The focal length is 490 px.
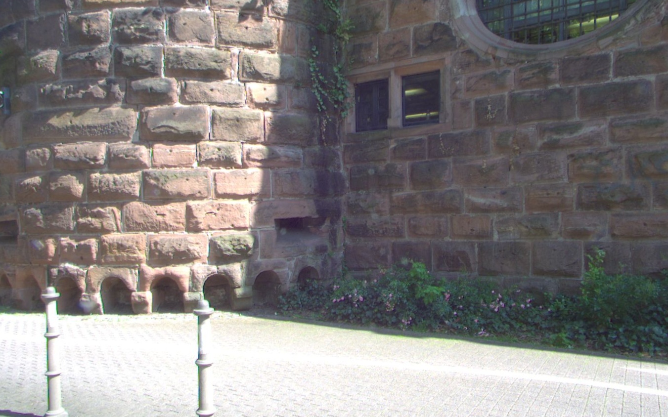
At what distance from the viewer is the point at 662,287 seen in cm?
523

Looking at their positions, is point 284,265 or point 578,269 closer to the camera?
point 578,269

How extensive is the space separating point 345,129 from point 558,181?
11.1 ft

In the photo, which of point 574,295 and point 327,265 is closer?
point 574,295

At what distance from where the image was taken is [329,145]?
7.91m

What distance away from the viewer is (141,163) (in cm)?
674

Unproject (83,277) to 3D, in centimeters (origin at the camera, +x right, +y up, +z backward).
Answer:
(-353, -94, -678)

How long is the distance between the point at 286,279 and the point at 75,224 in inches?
121

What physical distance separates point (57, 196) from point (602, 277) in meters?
7.18

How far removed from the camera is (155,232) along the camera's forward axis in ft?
22.2

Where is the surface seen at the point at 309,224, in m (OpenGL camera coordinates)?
(-0.40, -0.26, -8.05)

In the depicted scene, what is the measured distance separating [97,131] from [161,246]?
179cm

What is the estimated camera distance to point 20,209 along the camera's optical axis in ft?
23.7

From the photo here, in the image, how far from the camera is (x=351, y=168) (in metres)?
8.07

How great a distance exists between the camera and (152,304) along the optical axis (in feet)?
22.6

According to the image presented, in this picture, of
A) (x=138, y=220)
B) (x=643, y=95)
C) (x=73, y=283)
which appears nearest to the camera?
(x=643, y=95)

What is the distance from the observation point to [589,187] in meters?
6.31

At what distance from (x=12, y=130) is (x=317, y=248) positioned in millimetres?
4855

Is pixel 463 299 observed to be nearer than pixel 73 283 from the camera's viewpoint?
Yes

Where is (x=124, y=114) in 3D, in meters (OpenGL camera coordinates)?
(-2.88, 1.23, -6.74)

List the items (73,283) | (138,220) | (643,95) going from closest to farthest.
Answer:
(643,95), (138,220), (73,283)

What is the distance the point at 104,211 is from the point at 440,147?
4.89 metres

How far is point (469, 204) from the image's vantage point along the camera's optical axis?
7083 millimetres
